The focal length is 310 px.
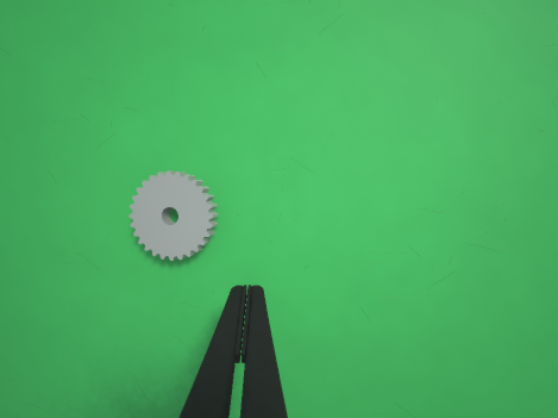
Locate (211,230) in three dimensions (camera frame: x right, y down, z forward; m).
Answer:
(-0.040, 0.013, 0.181)

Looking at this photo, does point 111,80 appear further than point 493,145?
Yes

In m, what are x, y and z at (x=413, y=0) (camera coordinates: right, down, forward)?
(0.070, -0.108, 0.157)

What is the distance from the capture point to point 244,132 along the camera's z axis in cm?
17.7

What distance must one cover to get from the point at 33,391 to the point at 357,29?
0.309 metres

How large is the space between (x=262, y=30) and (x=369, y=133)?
0.083 m

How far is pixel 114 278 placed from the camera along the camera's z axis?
19.7 cm

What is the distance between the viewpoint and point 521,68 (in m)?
0.151

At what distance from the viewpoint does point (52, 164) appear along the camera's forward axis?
0.653 feet

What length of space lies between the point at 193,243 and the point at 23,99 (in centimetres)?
14.9

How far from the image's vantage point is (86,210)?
197 millimetres

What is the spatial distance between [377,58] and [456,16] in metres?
0.043

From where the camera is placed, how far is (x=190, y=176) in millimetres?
178

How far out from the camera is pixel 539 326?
159 mm

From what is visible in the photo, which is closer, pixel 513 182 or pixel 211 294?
pixel 513 182

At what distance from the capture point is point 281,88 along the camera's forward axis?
171 millimetres

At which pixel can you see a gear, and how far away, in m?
[160, 220], 0.180 m
